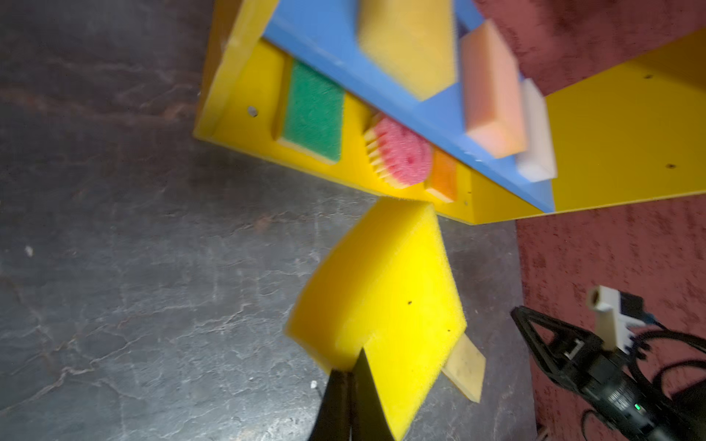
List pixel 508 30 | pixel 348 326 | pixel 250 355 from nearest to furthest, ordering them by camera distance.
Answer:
pixel 348 326 < pixel 250 355 < pixel 508 30

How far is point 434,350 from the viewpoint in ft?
0.413

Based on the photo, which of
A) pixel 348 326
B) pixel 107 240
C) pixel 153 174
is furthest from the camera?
pixel 153 174

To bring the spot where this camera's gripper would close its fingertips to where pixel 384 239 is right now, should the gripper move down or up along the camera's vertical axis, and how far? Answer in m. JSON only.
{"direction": "up", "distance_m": 0.044}

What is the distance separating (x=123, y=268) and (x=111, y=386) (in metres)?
0.072

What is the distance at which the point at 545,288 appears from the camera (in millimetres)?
681

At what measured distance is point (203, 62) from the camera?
9.03 inches

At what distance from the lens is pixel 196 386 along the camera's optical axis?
192 millimetres

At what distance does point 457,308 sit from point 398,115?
126 mm

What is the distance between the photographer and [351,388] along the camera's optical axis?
0.072 metres

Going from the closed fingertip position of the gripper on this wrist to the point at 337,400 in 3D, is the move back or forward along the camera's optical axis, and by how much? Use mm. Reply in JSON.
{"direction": "back", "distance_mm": 26}

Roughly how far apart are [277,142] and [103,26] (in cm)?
14.5

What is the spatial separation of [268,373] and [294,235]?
0.122 metres

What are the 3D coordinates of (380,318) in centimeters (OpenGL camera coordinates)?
(1.1, -3.4, -9.2)

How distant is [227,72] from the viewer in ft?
0.476

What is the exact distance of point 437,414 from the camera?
371 millimetres

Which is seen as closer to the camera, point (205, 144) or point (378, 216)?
point (378, 216)

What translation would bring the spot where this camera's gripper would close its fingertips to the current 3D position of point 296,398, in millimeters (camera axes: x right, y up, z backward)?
(-51, -111, -145)

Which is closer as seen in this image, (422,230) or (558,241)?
(422,230)

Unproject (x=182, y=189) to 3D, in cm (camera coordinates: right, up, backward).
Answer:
(-13.8, 2.3, -20.5)

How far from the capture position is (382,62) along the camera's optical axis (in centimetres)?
15.6

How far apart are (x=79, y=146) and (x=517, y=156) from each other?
1.381 ft

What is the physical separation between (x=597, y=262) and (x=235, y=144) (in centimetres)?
82.9

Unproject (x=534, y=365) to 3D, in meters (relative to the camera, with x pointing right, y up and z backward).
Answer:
(0.500, -0.371, -0.672)

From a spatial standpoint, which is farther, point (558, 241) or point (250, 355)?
point (558, 241)

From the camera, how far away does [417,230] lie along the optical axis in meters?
0.100

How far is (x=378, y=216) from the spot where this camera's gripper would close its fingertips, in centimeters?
5.5
